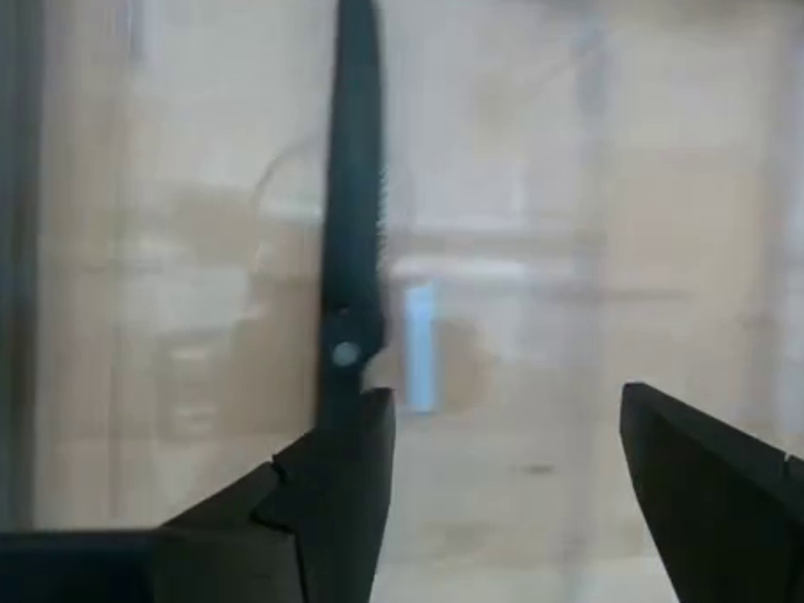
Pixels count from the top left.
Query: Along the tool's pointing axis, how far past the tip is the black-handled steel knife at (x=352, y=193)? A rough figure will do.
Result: 73 millimeters.
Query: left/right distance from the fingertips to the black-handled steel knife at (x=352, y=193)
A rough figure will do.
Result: Left 39 millimeters.
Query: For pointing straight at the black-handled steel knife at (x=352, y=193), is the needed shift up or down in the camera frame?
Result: Up.
